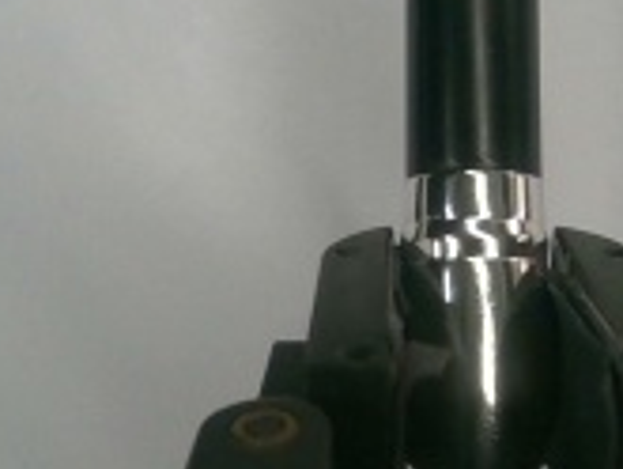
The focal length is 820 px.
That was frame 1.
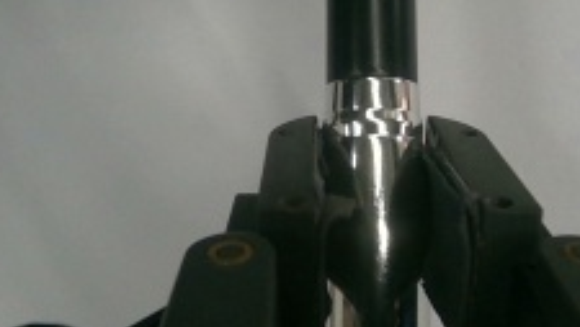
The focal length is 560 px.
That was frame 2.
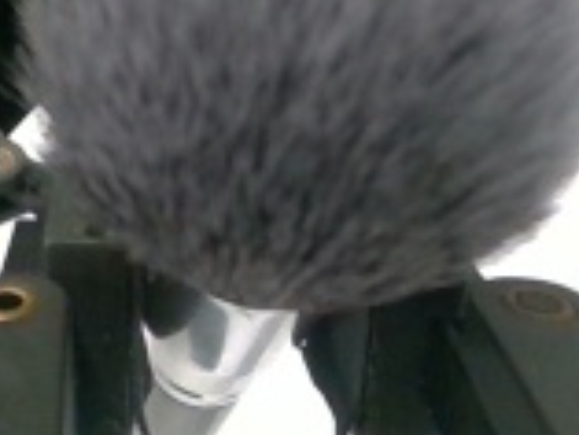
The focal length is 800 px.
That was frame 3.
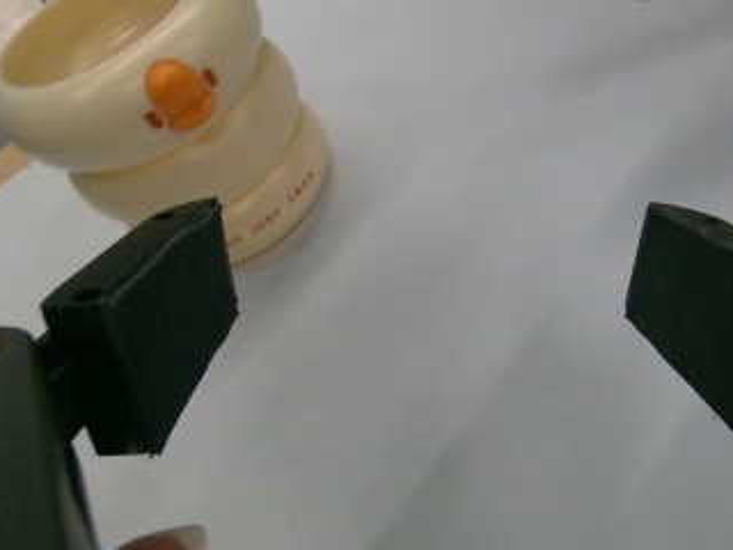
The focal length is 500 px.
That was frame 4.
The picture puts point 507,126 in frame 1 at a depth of 8.7cm.
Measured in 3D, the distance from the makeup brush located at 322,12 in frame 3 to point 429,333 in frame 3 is 4.2cm.
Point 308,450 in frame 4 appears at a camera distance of 17.6cm.
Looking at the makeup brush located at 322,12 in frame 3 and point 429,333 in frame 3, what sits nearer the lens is the makeup brush located at 322,12 in frame 3.
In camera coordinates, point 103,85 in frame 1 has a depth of 18.4cm.
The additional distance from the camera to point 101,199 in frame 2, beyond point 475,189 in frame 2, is 9.2cm.
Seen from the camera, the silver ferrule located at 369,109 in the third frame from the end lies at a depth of 9.2cm.
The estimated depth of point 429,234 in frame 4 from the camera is 20.9cm.
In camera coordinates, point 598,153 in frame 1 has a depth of 16.4cm.
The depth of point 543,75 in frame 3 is 5.1cm.
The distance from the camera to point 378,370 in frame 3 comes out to 8.2cm.
